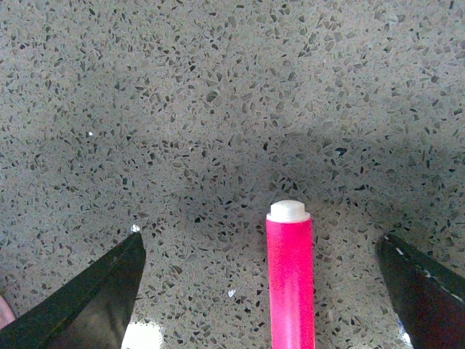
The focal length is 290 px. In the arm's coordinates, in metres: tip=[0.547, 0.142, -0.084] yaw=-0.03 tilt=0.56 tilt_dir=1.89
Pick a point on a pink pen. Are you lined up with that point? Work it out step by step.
Pink pen: at (288, 219)
Where the gripper would land: (258, 237)
Error right in the picture ~ 0.011 m
Error up in the picture ~ 0.008 m
Picture right, in the arm's axes = (cos(yaw), sin(yaw)) = (cos(-0.03), sin(-0.03)) = (1.000, -0.030)
Picture up, in the arm's axes = (-sin(yaw), cos(yaw)) = (0.030, 1.000)
Move = error right * picture right + error up * picture up = 0.011 * (1.000, -0.030) + 0.008 * (0.030, 1.000) = (0.011, 0.008) m
New position = tip + move = (0.547, 0.142) + (0.011, 0.008) = (0.558, 0.150) m
Length of the move = sqrt(0.011**2 + 0.008**2) = 0.014 m
Lined up (within 0.02 m)? 0.014 < 0.02, so yes
